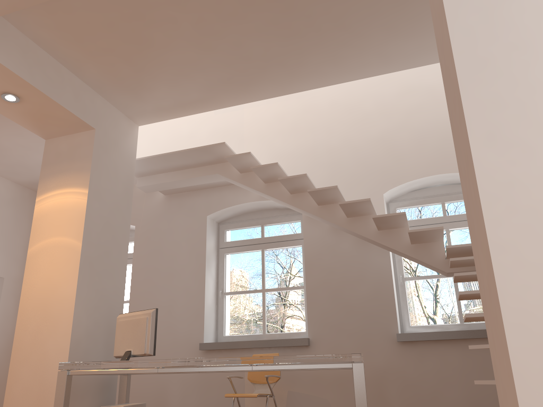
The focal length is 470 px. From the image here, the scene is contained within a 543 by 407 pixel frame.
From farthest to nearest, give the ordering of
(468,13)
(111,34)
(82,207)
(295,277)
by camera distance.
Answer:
1. (295,277)
2. (82,207)
3. (111,34)
4. (468,13)

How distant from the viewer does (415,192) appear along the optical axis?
5.77m

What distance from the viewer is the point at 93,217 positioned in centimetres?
453

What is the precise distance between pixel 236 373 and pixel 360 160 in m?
2.92

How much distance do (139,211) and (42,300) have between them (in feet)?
8.14

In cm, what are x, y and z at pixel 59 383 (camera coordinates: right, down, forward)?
(-156, 133, 346)

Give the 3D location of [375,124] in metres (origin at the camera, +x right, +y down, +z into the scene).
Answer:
(1.30, -0.98, 5.84)

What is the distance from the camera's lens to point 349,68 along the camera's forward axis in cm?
454

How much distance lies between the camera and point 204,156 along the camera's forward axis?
5.43m

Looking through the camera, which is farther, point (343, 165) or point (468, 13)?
point (343, 165)

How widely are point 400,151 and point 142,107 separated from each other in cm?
302

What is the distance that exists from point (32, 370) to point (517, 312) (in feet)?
13.4

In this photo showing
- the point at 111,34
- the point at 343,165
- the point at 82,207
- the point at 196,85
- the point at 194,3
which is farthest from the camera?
the point at 343,165

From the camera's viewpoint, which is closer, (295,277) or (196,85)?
(196,85)

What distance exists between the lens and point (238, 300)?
795 centimetres

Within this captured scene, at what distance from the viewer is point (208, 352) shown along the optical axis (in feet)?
18.4

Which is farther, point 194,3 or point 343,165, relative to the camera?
point 343,165

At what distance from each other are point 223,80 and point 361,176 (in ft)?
6.77

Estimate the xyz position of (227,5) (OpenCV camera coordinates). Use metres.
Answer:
(-0.35, -1.57, 3.73)

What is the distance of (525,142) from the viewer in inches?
52.4

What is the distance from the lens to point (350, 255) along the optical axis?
17.8ft

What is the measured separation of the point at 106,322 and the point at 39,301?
63 cm

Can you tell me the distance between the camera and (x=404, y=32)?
160 inches
